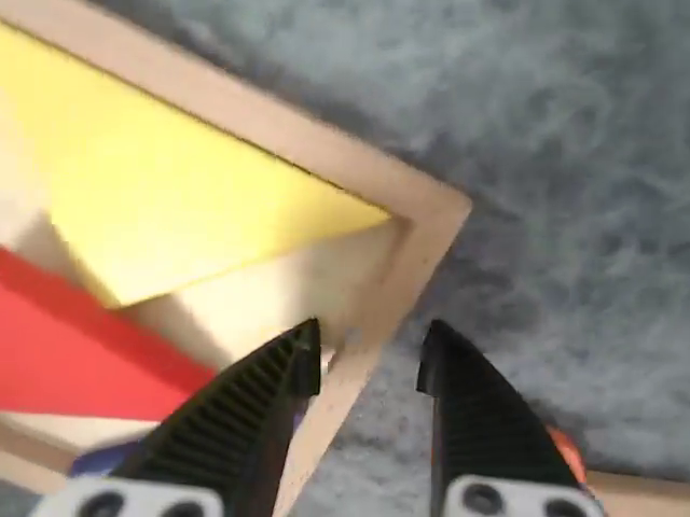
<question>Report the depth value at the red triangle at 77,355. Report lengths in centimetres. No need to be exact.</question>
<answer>About 12 cm</answer>
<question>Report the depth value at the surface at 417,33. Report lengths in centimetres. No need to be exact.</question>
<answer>About 10 cm</answer>
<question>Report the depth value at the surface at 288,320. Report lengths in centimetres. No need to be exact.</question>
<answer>About 12 cm</answer>
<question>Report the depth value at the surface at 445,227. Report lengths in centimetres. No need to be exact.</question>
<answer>About 11 cm</answer>
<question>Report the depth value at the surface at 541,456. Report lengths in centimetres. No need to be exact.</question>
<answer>About 8 cm</answer>
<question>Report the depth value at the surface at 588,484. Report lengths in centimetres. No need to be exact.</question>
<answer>About 13 cm</answer>
